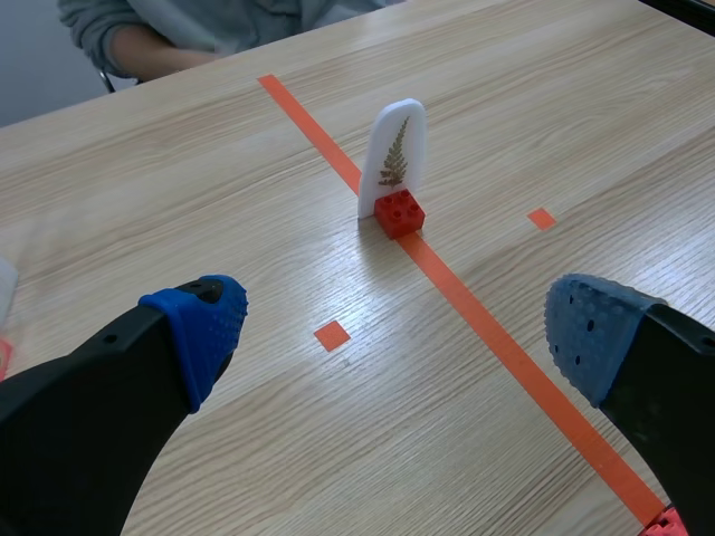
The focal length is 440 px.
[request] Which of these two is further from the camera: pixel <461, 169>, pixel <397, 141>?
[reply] pixel <461, 169>
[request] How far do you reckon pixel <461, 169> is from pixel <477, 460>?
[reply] 26.6 centimetres
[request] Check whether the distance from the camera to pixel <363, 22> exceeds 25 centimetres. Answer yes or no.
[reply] yes
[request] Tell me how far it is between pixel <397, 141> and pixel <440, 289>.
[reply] 12.0 centimetres
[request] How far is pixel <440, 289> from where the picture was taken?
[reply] 35.1 centimetres
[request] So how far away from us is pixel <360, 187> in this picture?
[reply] 35.4 centimetres
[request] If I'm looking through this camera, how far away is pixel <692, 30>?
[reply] 55.6 centimetres
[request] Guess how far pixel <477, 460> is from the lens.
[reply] 28.1 centimetres
